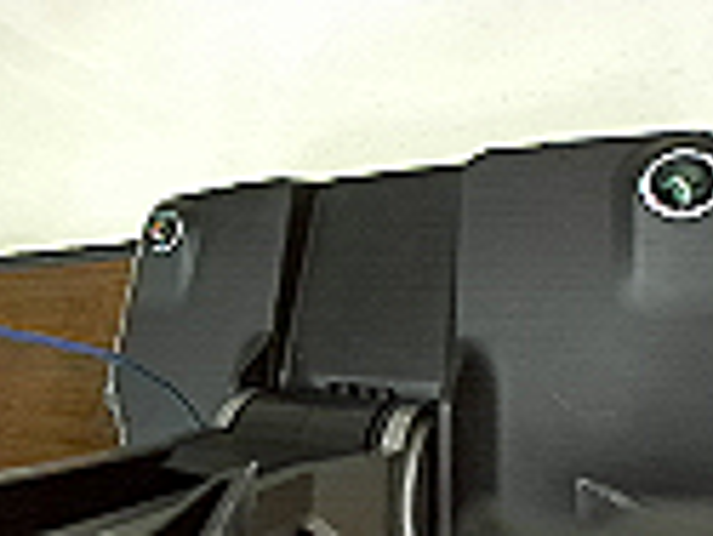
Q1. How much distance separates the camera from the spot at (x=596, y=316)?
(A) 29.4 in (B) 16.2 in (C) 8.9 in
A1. (B) 16.2 in

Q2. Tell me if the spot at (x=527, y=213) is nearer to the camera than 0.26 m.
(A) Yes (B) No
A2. (B) No

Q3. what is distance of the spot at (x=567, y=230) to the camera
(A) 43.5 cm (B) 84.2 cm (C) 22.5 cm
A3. (A) 43.5 cm

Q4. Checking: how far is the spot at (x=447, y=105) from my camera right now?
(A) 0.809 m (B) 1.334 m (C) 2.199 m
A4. (A) 0.809 m

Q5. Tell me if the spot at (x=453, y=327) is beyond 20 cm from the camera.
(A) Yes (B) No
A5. (A) Yes

